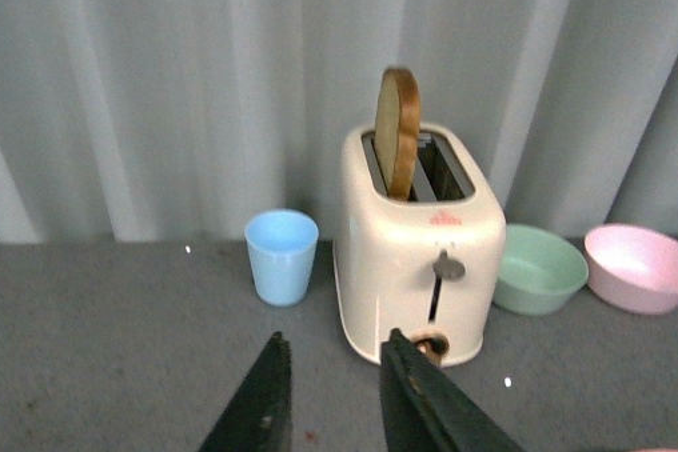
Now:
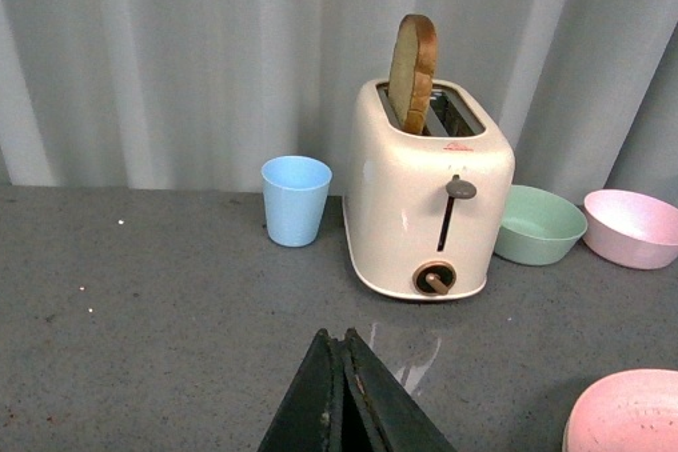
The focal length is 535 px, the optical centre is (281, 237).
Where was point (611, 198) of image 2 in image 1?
[614, 236]
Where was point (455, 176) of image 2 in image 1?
[443, 252]
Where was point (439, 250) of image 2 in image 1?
[430, 320]
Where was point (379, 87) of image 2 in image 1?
[365, 137]
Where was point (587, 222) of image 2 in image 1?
[589, 266]
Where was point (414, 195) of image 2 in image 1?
[402, 268]
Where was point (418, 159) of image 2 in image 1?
[404, 231]
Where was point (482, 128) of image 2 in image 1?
[472, 188]
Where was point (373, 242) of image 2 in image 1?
[361, 310]
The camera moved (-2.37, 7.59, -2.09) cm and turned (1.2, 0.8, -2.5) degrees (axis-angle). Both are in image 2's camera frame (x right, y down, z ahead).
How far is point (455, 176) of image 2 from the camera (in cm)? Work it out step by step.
Same point in image 1: (443, 252)
Lens distortion: small
With the camera's turn undone = (443, 252) rotated by (-1.2, -0.8, 2.5) degrees = (434, 270)
Disparity in y = 270 - 176 = 94 px
Pixels from centre = 270 - 237 = 33 px
Depth = (focal length * move down - pixels from centre * move ahead) / disparity = (535 * 7.59 - 33 * (-2.09)) / 94 = (4060.65 - (-68.97)) / 94 = 4129.62 / 94 = 43.9 cm
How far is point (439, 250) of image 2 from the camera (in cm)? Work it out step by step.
Same point in image 1: (430, 320)
Lens distortion: small
With the camera's turn undone = (430, 320) rotated by (-1.2, -0.8, 2.5) degrees = (419, 337)
Disparity in y = 337 - 250 = 87 px
Pixels from centre = 337 - 237 = 100 px
Depth = (focal length * move down - pixels from centre * move ahead) / disparity = (535 * 7.59 - 100 * (-2.09)) / 87 = (4060.65 - (-209)) / 87 = 4269.65 / 87 = 49.1 cm
